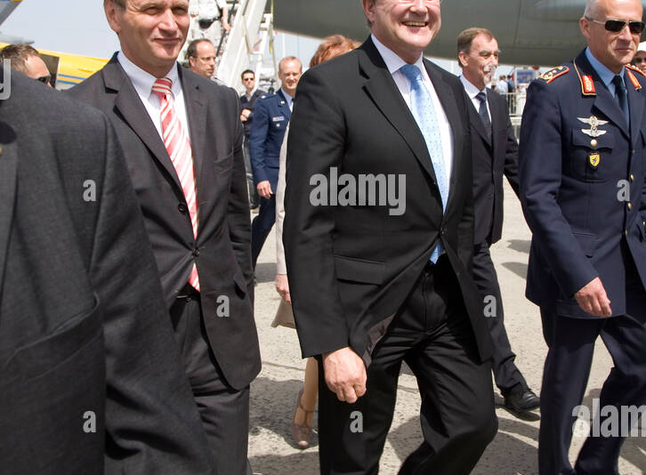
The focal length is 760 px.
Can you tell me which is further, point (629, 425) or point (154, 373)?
point (629, 425)

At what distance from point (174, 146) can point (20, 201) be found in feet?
6.07

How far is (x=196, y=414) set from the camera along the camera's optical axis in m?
1.26

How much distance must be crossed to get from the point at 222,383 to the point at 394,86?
1.23 m

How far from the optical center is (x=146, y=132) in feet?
8.78

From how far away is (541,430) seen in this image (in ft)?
11.5

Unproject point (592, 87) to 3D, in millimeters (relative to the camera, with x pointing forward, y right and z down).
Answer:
(3399, 1220, -680)

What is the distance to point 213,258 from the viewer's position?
110 inches

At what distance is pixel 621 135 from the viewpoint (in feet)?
11.1

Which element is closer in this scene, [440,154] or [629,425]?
[440,154]

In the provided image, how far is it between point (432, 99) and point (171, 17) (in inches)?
40.0

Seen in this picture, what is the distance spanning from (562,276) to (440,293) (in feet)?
2.42

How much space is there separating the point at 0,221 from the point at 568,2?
1589 cm

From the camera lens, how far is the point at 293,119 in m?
2.77

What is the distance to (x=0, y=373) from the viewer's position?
962 mm

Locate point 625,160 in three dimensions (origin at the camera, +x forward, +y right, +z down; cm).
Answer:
(340, 137, -35)

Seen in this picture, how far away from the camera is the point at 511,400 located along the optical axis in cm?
468

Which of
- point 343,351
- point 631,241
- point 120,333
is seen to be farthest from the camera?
point 631,241

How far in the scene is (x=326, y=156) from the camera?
2.64 m

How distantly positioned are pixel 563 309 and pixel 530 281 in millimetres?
325

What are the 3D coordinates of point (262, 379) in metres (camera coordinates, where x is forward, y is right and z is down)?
(5.18, -0.41, 0.96)

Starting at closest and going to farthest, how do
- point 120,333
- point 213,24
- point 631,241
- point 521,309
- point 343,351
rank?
1. point 120,333
2. point 343,351
3. point 631,241
4. point 521,309
5. point 213,24

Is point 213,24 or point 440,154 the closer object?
point 440,154
